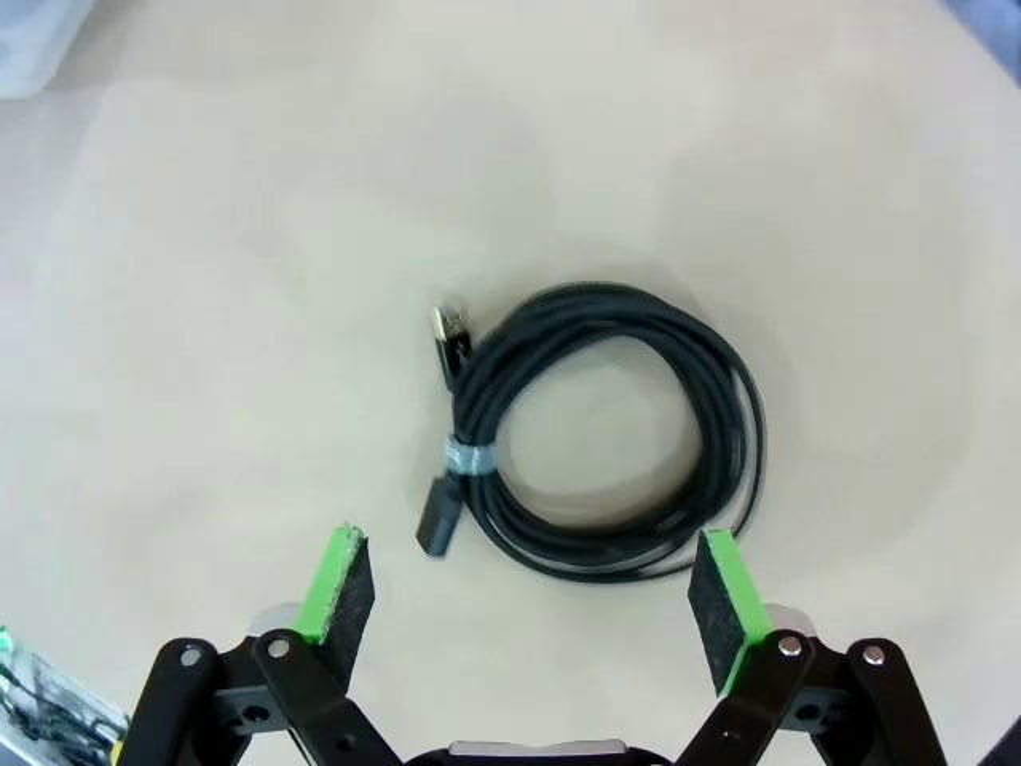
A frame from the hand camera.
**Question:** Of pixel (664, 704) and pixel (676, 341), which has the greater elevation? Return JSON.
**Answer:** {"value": "pixel (676, 341)"}

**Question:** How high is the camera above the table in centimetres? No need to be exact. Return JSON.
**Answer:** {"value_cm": 22}

